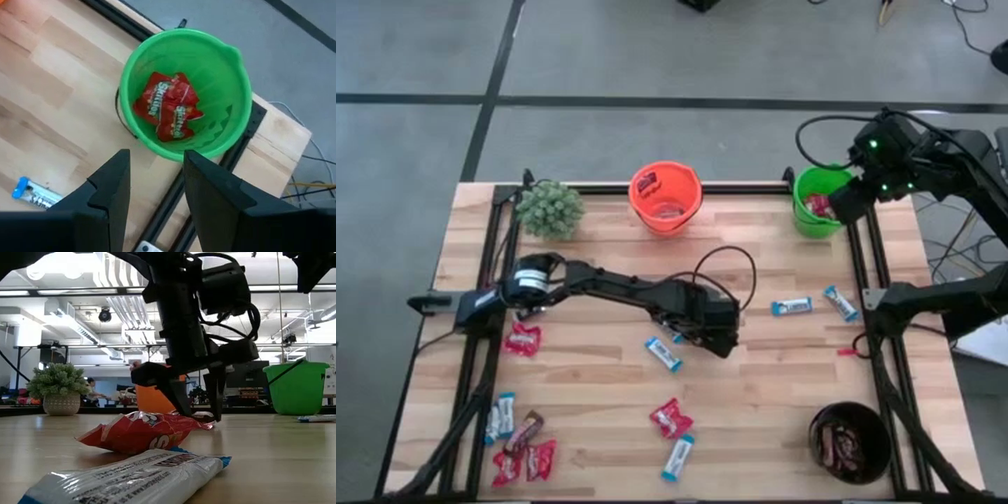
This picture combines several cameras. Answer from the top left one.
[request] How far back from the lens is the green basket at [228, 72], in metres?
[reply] 0.334
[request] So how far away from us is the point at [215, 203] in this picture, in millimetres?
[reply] 77
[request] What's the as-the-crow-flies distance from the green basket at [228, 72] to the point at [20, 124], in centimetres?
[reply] 33.2
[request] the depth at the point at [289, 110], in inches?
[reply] 58.1
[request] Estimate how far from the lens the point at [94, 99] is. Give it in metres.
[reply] 0.399
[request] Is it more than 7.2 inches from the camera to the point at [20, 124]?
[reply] yes
